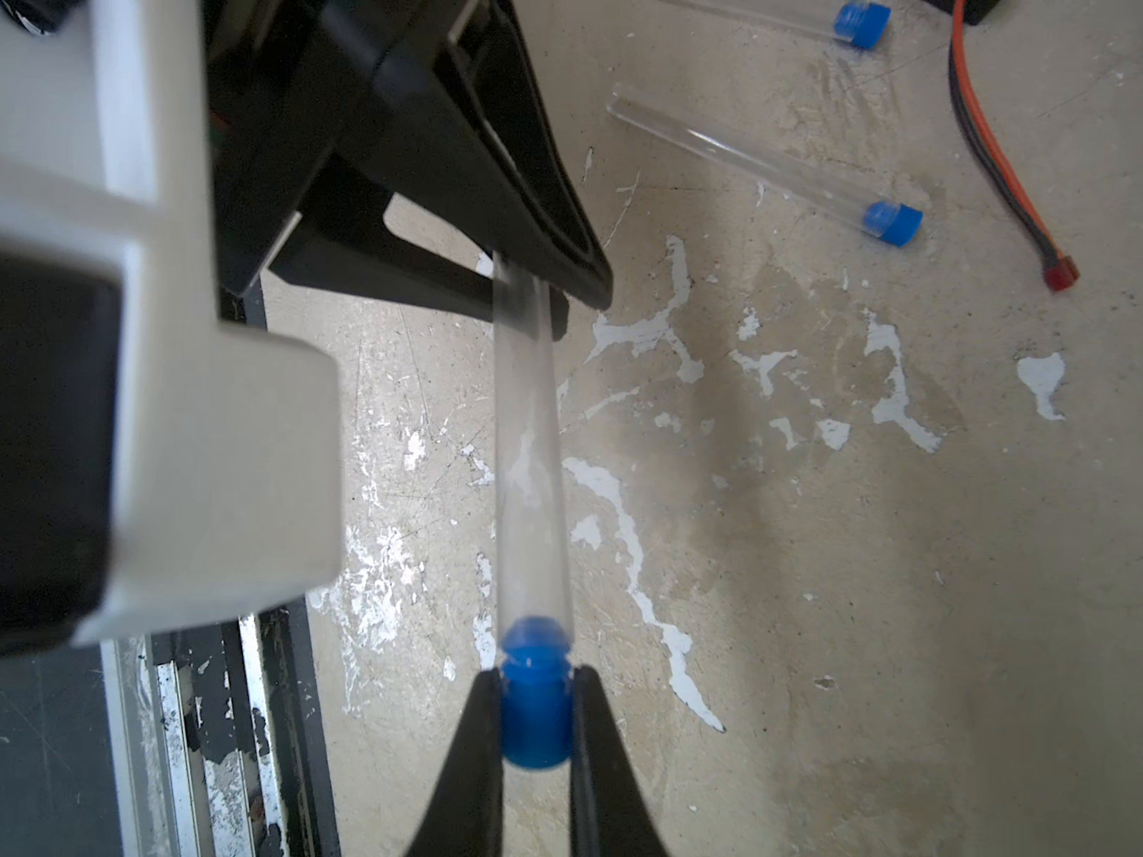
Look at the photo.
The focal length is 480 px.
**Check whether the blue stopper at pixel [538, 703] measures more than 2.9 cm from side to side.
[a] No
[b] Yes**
[a] No

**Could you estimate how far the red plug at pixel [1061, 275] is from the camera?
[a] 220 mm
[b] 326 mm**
[a] 220 mm

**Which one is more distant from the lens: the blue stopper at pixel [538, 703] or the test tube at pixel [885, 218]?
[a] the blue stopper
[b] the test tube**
[b] the test tube

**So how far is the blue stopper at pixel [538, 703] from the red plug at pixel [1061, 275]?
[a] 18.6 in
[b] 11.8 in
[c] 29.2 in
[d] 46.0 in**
[b] 11.8 in

